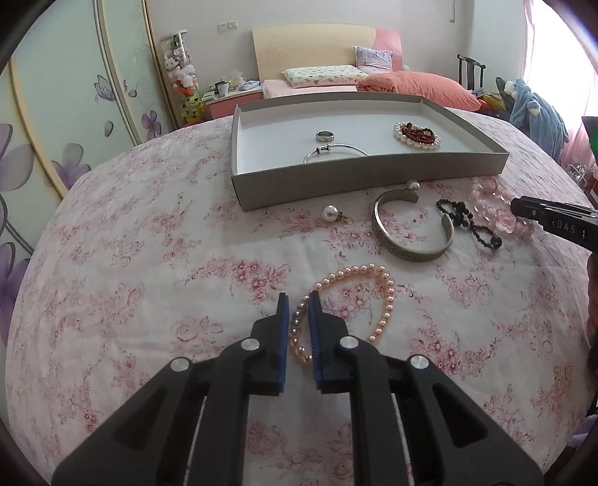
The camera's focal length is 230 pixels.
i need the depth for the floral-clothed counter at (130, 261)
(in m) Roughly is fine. Approximately 0.16m
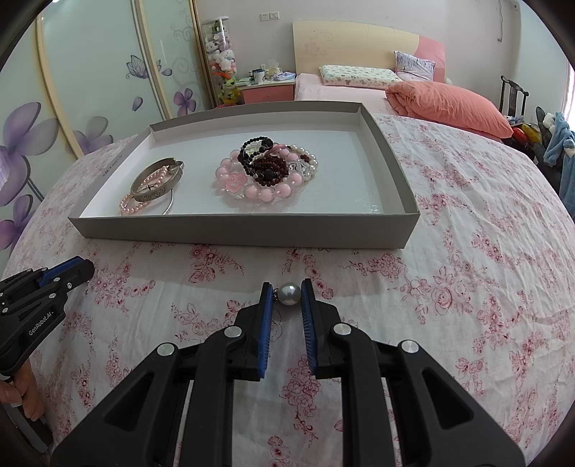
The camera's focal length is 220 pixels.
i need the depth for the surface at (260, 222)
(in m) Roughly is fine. Approximately 0.13m
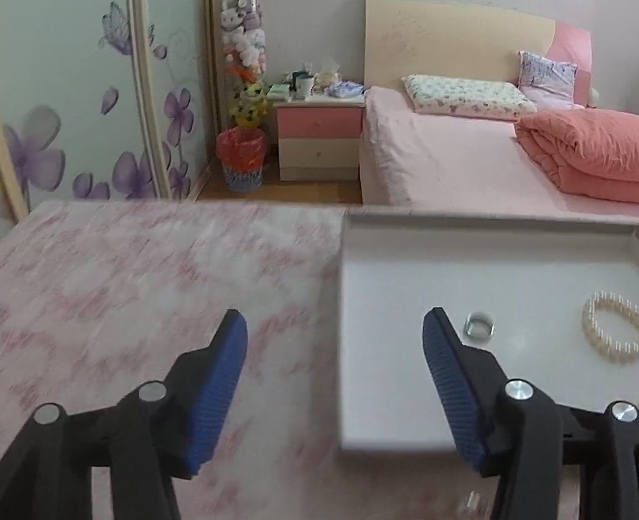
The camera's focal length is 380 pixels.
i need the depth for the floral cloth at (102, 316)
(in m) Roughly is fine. Approximately 0.27m
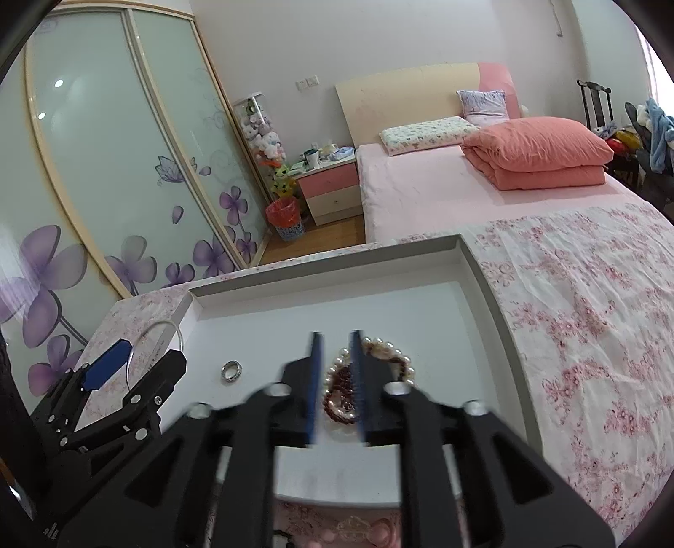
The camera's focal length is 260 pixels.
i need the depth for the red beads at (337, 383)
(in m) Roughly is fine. Approximately 0.18m
